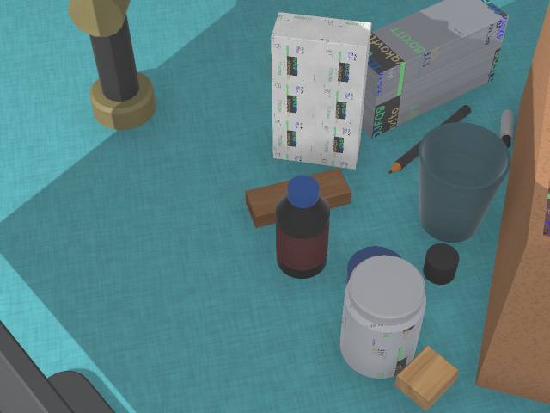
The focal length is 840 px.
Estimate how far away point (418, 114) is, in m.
1.009
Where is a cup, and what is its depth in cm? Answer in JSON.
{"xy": [460, 166], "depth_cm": 89.6}
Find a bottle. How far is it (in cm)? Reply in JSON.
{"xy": [302, 229], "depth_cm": 80.3}
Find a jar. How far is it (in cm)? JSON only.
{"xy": [382, 316], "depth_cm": 71.0}
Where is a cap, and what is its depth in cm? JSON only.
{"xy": [441, 263], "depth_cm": 84.2}
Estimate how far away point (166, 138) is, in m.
0.994
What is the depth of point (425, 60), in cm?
94.4
